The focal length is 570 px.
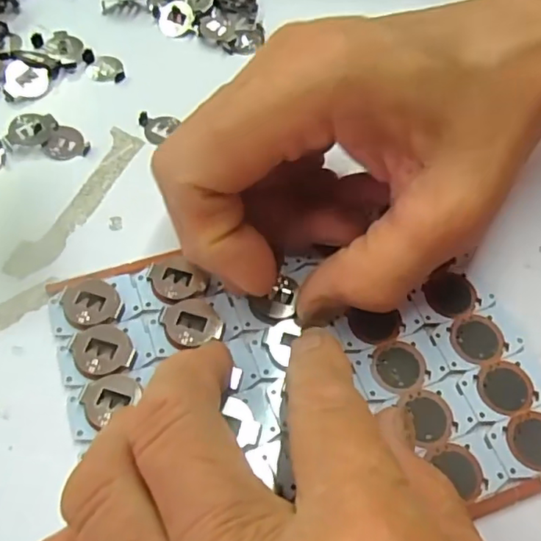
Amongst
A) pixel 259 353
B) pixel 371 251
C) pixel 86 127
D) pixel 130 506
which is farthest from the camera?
pixel 86 127

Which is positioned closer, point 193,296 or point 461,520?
point 461,520

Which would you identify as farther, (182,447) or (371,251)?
(371,251)

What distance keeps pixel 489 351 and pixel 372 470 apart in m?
0.097

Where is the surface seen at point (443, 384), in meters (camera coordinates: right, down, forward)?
(0.057, 0.038, 0.186)

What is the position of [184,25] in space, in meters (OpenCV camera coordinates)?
(-0.041, -0.117, 0.270)

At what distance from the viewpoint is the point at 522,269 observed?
0.699ft

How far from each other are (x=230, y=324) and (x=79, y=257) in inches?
2.43

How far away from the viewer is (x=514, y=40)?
158mm

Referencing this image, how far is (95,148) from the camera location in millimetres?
234

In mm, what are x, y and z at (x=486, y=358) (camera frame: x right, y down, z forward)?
(73, 30, 191)

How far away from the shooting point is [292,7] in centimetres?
28.7

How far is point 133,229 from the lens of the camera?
215 mm

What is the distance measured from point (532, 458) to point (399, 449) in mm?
52

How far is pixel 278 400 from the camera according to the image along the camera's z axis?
18.2cm

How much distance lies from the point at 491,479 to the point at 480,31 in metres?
0.131

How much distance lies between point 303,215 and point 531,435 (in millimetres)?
101

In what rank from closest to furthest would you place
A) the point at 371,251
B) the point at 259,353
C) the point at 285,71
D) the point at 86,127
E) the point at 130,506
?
the point at 130,506
the point at 285,71
the point at 371,251
the point at 259,353
the point at 86,127

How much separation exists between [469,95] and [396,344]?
0.273ft

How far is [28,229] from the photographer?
0.696 feet

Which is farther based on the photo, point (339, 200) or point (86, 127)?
point (86, 127)

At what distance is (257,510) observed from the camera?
0.361 ft

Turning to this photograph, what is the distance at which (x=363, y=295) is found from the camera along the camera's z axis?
0.171 meters
